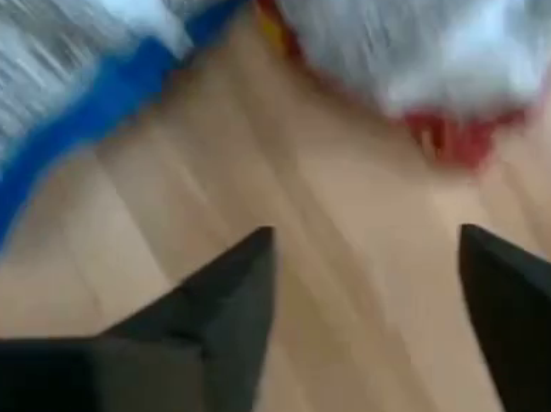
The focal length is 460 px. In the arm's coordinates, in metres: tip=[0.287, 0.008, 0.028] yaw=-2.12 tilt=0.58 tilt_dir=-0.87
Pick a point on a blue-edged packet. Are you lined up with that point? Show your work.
Blue-edged packet: at (37, 67)
Where the gripper would land: (334, 246)
Error right in the picture ≈ -0.082 m
Error up in the picture ≈ 0.041 m
Picture right, in the arm's axes = (cos(yaw), sin(yaw)) = (cos(-2.12), sin(-2.12)) = (-0.522, -0.853)
Picture up, in the arm's axes = (-sin(yaw), cos(yaw)) = (0.853, -0.522)
Move = error right × picture right + error up × picture up = -0.082 × (-0.522, -0.853) + 0.041 × (0.853, -0.522) = (0.078, 0.049) m
Goal = tip + move = (0.287, 0.008) + (0.078, 0.049) = (0.365, 0.057) m
Distance to move = √(0.078² + 0.049²) = 0.092 m
Lined up (within 0.02 m)? 0.092 ≥ 0.02, so no
